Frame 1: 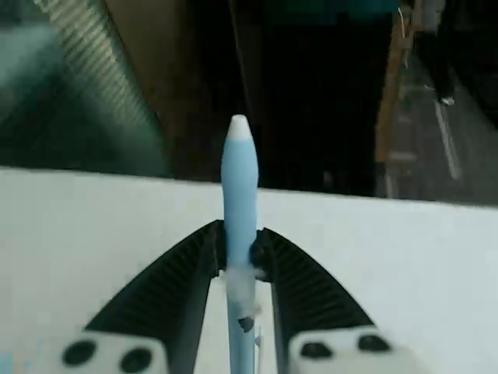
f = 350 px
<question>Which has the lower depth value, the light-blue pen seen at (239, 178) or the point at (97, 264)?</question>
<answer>It looks like the light-blue pen seen at (239, 178) is nearer.</answer>
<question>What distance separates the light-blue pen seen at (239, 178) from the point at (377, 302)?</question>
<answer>About 0.319m, straight-line.</answer>
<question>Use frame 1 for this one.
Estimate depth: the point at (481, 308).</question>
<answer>That's 0.363m.</answer>
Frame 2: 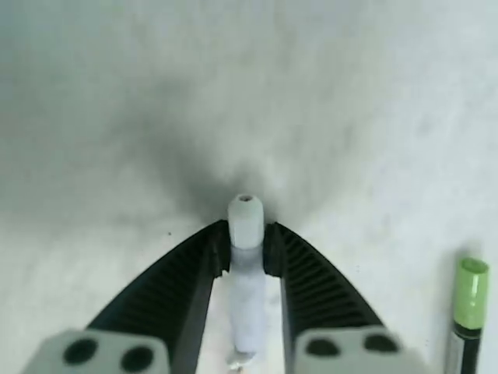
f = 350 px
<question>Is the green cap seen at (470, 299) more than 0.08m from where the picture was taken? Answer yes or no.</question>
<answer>yes</answer>
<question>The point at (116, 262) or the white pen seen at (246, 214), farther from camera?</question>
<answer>The point at (116, 262).</answer>
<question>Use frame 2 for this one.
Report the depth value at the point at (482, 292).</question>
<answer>Its depth is about 0.151m.</answer>
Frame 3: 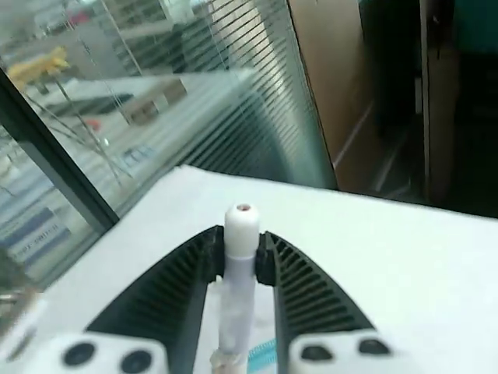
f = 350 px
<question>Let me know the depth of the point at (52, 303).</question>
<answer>The point at (52, 303) sits about 0.603m away.</answer>
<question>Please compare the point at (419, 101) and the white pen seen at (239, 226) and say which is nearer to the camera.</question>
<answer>That's the white pen seen at (239, 226).</answer>
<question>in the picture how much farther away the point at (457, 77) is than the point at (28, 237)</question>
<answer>Approximately 0.416m.</answer>
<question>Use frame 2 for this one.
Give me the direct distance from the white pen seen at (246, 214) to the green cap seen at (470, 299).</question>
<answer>About 0.108m apart.</answer>
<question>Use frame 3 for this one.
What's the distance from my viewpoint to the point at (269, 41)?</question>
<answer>Close to 0.961m.</answer>
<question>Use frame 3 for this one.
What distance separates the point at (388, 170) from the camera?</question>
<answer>Its depth is about 1.627m.</answer>
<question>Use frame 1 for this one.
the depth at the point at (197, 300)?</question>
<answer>The depth is 0.101m.</answer>
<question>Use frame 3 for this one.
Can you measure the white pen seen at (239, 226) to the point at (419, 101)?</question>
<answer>Just about 1.924m.</answer>
